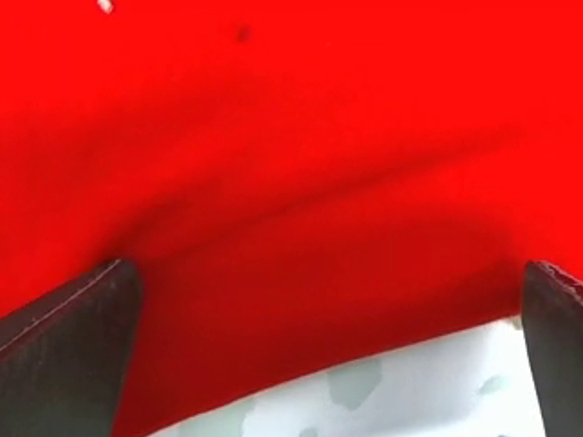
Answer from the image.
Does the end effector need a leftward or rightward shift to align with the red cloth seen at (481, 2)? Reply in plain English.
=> Relative to my fingers, the red cloth seen at (481, 2) is on my right.
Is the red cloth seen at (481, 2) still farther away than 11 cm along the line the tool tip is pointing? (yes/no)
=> no
